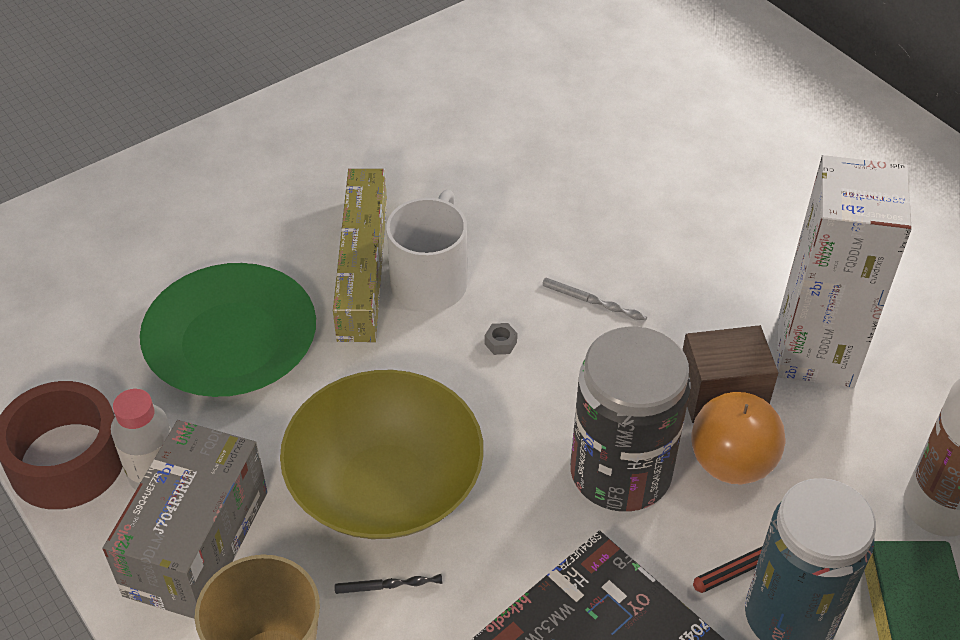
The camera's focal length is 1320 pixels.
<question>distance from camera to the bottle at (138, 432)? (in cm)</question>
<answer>103.8</answer>
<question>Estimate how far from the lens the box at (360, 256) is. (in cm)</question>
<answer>120.6</answer>
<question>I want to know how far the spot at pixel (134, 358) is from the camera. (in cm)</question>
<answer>118.6</answer>
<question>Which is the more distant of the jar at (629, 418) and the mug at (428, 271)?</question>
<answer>mug</answer>
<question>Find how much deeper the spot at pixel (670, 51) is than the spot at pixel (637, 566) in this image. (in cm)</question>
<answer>44.9</answer>
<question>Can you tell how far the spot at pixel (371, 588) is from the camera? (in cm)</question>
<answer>103.0</answer>
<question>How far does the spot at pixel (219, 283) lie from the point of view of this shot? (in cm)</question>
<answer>122.6</answer>
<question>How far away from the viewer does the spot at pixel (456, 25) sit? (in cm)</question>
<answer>150.2</answer>
